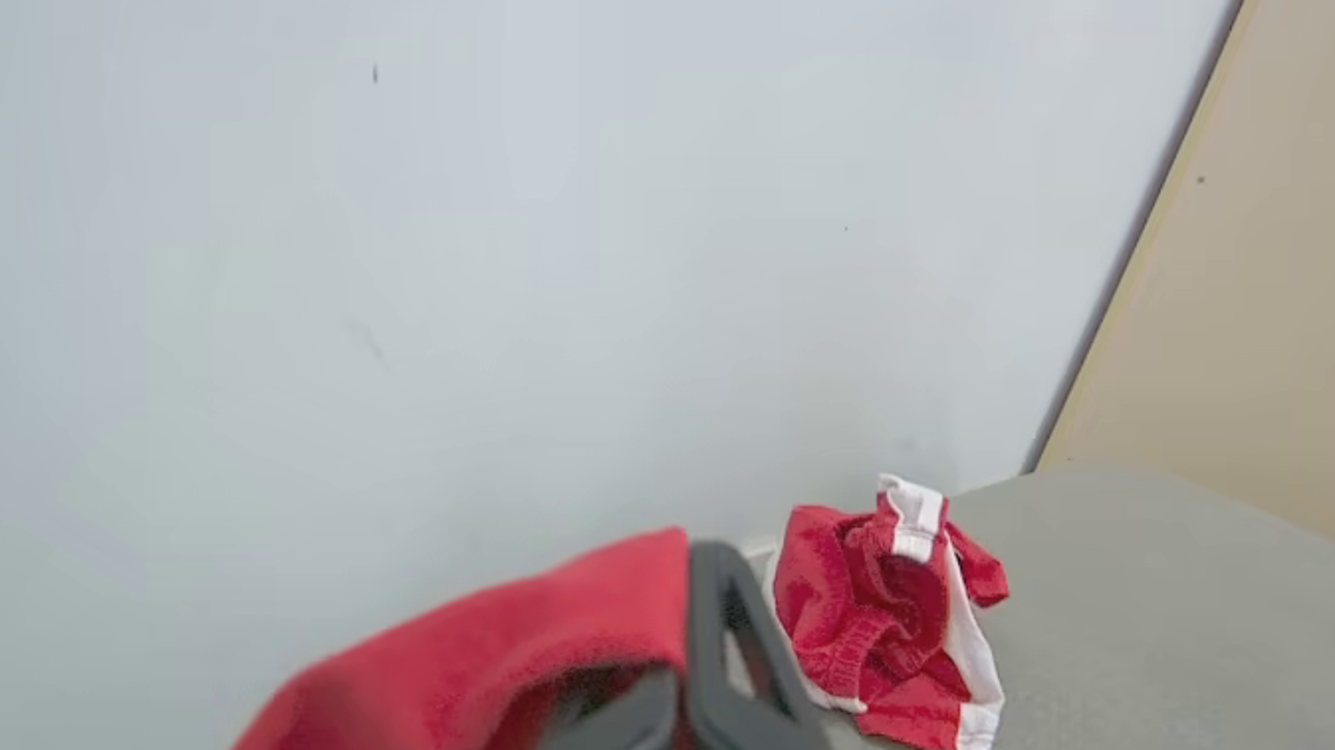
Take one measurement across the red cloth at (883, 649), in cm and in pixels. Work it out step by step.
Physical size ≈ 12.4 cm
Opposite edges: (875, 733), (898, 510)
Size in pixels = √((898 − 875)² + (733 − 510)²) = 224 px
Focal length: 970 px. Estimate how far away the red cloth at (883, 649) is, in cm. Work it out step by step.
Depth = focal length × physical size ÷ size in pixels = 970 × 12.4 ÷ 224 = 53.7 cm
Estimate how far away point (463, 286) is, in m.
0.681
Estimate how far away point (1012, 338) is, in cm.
140.8
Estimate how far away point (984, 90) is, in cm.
103.4
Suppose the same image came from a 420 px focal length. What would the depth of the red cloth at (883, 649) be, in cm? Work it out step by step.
Depth = focal length × physical size ÷ size in pixels = 420 × 12.4 ÷ 224 = 23.2 cm
